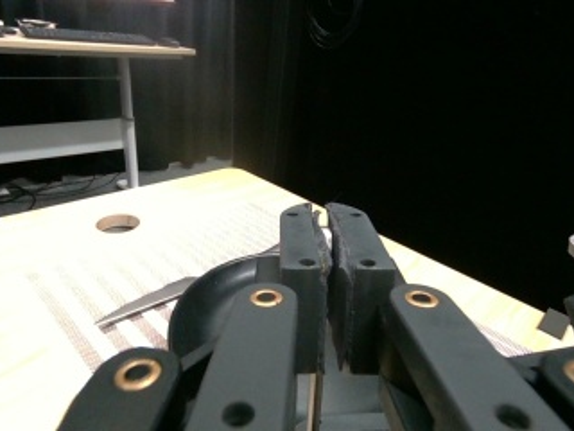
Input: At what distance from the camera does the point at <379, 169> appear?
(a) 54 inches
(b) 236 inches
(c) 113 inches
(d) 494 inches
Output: (a) 54 inches
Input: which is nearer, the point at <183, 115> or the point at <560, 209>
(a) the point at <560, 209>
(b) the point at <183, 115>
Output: (a) the point at <560, 209>
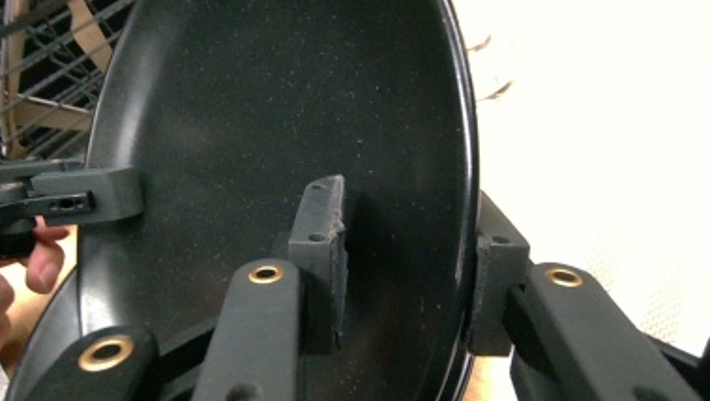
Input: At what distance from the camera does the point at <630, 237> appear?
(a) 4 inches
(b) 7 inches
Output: (b) 7 inches
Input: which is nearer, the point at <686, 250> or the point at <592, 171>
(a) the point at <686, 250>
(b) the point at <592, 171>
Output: (a) the point at <686, 250>
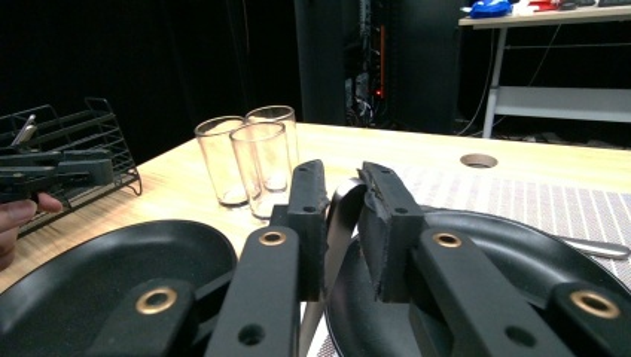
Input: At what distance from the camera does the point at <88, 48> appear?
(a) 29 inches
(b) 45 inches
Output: (b) 45 inches
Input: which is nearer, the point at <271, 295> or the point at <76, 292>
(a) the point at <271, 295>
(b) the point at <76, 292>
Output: (a) the point at <271, 295>
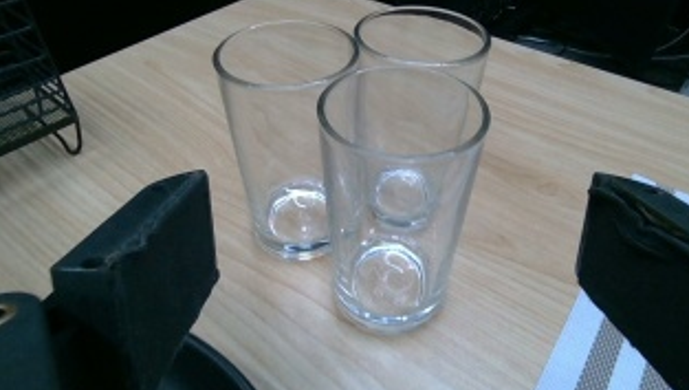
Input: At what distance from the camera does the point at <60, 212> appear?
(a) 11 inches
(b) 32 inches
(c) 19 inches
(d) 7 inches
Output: (a) 11 inches
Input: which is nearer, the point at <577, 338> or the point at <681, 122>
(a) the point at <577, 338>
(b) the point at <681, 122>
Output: (a) the point at <577, 338>
